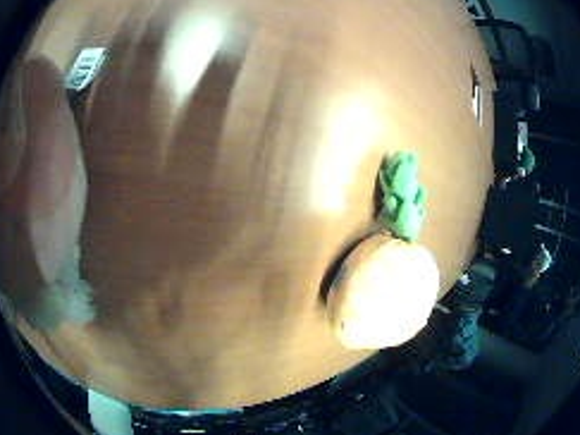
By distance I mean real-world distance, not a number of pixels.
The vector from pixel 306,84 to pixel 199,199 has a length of 4 in.
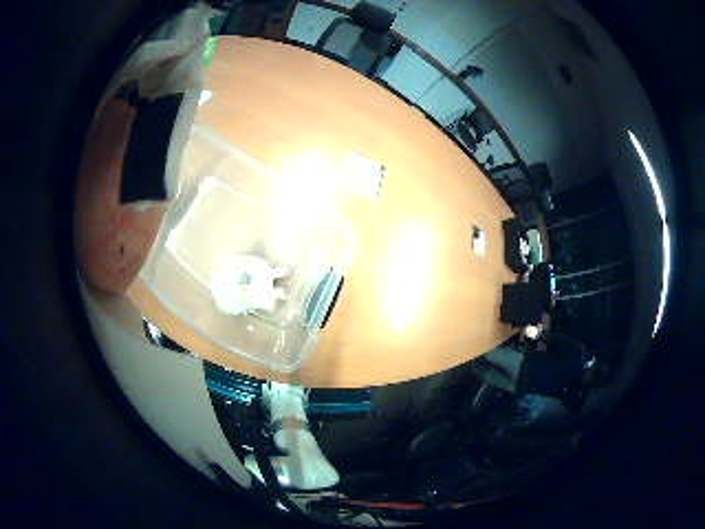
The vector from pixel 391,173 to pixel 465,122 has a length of 99 in.
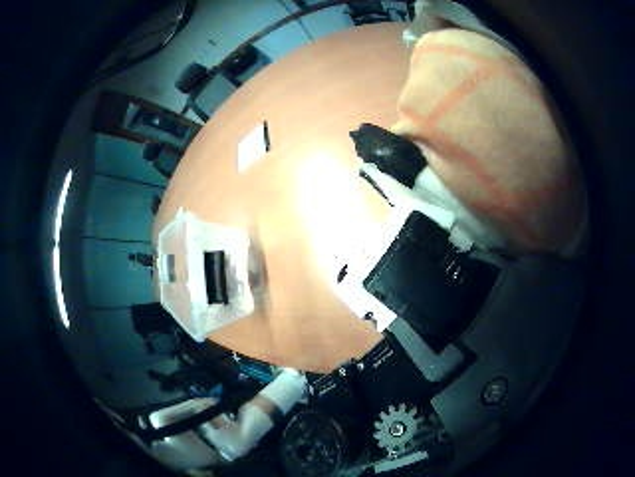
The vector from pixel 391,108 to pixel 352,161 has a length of 7 in.
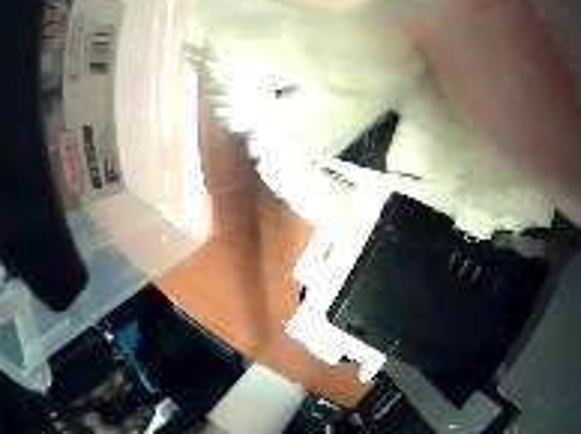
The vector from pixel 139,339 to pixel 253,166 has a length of 26 in.
